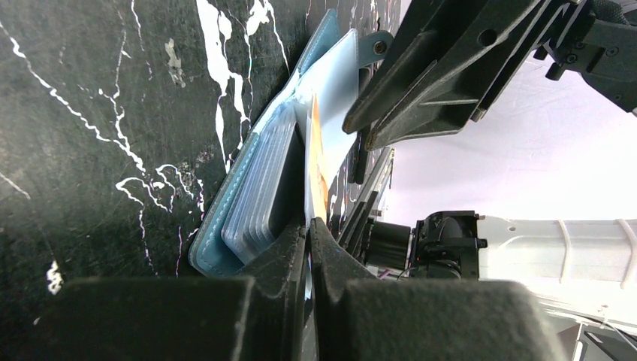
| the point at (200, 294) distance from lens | 3.3 cm. |
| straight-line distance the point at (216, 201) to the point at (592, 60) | 26.4 cm. |
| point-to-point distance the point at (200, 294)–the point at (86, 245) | 5.8 cm. |
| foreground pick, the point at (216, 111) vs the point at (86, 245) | The point at (86, 245). |
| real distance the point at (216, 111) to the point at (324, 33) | 10.6 cm. |
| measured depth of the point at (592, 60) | 21.9 cm. |
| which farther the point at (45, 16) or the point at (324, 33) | The point at (324, 33). |
